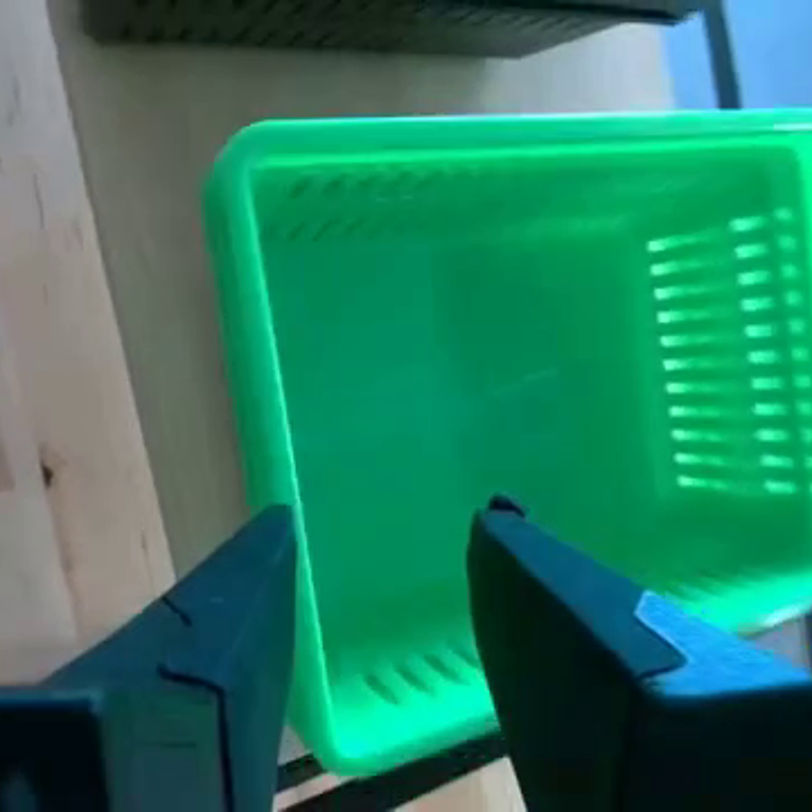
the green basket located at [553, 386] depth along approach from the gripper tips: 283 millimeters.
left/right shift for the green basket located at [553, 386]: 120 millimeters right.
